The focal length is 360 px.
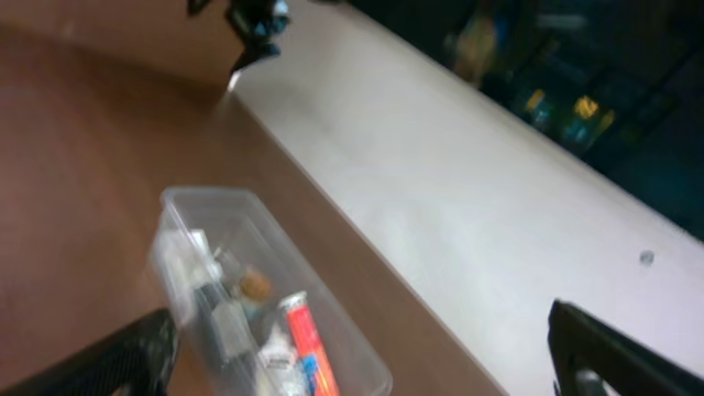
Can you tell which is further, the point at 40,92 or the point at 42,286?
the point at 40,92

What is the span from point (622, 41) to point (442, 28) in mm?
350

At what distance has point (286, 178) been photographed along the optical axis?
0.845 metres

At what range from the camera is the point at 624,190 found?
60.9 cm

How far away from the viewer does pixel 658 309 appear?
535 millimetres

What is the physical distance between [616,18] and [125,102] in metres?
0.952

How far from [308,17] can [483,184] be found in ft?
2.074

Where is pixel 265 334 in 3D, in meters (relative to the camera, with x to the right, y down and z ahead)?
(-0.102, 0.169, 0.437)

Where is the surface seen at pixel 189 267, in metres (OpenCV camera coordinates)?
(-0.178, 0.079, 0.398)

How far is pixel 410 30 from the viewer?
864 millimetres

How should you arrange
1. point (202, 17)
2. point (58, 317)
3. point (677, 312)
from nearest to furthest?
point (58, 317) < point (677, 312) < point (202, 17)

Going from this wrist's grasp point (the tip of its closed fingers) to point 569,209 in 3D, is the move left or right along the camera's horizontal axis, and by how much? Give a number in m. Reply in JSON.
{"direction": "right", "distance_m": 0.374}

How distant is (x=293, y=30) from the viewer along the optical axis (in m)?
0.967

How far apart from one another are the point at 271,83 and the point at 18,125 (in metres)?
0.611

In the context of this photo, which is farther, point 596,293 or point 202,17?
point 202,17

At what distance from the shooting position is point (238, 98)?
1097 mm

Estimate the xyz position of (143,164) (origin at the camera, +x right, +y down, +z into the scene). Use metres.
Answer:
(-0.340, -0.054, 0.588)

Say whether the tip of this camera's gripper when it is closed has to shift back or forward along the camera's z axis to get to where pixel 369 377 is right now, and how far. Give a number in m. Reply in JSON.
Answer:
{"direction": "forward", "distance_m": 0.307}

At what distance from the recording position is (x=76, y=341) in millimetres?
330

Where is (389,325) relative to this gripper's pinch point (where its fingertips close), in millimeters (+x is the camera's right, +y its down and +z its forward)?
(72, 188, 525)

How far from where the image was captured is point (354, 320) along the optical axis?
0.575 m

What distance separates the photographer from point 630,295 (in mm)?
553

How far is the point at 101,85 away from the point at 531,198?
85.8 centimetres

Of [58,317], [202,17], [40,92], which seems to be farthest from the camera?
[202,17]

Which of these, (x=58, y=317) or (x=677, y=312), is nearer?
(x=58, y=317)

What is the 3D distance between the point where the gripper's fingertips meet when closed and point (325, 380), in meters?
0.350

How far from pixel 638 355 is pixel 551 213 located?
625mm
